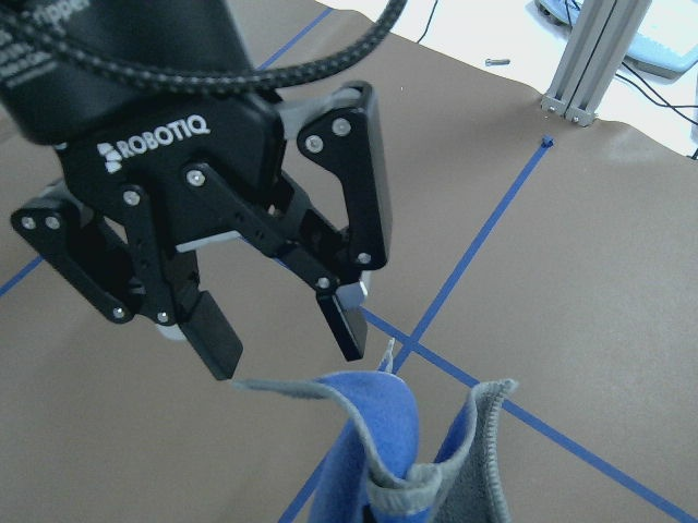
> what depth is the surface at (486, 289) at
(Unit: meters) No need to be exact. Format: JSON
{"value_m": 0.54}
> How far back from the lens is the surface at (86, 182) in meters? No need to be exact. Format: JSON
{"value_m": 0.18}
> Tell me the distance between the camera and the surface at (659, 229). (Unit: meters) No need to be exact. Format: JSON
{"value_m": 0.57}
> From the camera, how far is the surface at (440, 336) in meters? No need to be exact. Format: JSON
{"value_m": 0.52}
> what is distance of the surface at (339, 169) to the camera
(Unit: meters) No need to be exact. Format: JSON
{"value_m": 0.17}
> Calculate the distance from the surface at (339, 169) to the surface at (136, 166). (Unit: meters) No need to be exact. Format: JSON
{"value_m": 0.07}
